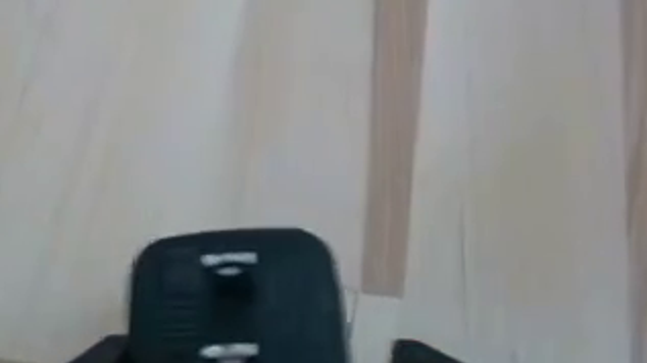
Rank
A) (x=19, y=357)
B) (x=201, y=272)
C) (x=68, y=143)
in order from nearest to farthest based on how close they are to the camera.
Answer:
(x=201, y=272) → (x=19, y=357) → (x=68, y=143)

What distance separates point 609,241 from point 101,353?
0.106m

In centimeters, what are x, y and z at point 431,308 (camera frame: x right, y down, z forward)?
(2.1, 2.6, 13.7)

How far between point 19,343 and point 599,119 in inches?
5.24

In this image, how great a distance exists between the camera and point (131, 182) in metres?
0.143

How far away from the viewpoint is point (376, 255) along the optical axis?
0.463ft

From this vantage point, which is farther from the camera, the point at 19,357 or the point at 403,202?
the point at 403,202

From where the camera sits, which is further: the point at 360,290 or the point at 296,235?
the point at 360,290

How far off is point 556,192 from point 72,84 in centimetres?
11.0

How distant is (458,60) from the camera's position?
163mm

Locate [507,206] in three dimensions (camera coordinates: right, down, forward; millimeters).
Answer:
(37, 6, 148)

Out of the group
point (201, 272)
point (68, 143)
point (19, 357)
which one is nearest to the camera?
point (201, 272)

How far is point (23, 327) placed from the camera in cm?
12.7

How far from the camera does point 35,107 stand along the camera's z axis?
14.9cm

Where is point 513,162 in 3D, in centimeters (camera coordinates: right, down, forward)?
(3.9, -0.4, 15.3)

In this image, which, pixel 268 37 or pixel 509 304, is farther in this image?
pixel 268 37

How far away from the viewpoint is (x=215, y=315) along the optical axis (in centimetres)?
9.4

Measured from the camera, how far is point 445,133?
0.154 meters

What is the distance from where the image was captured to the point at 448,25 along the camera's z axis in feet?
0.547

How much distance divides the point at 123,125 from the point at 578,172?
0.099 m

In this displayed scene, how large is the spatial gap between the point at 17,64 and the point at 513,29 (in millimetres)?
117

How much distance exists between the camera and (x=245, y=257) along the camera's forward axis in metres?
0.098

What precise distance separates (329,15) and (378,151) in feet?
0.123
